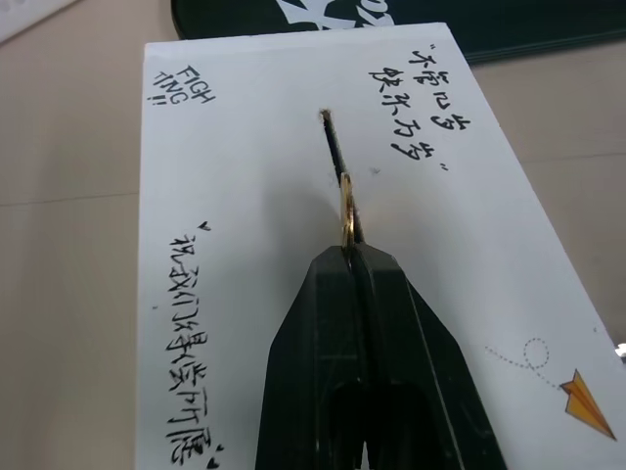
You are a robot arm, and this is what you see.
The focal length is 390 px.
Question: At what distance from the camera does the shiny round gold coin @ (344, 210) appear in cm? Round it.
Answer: From the lens, the shiny round gold coin @ (344, 210) is about 11 centimetres away.

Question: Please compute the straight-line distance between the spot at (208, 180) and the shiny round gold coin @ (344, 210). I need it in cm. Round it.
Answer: In the real scene, the spot at (208, 180) and the shiny round gold coin @ (344, 210) are separated by 4 centimetres, point to point.

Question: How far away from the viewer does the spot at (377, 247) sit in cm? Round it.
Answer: The spot at (377, 247) lies at roughly 11 centimetres from the camera.

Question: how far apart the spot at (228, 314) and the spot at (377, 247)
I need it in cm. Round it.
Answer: A string stretched from the spot at (228, 314) to the spot at (377, 247) would measure 4 centimetres.

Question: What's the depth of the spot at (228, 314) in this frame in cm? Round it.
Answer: The distance from the camera to the spot at (228, 314) comes out to 10 centimetres.

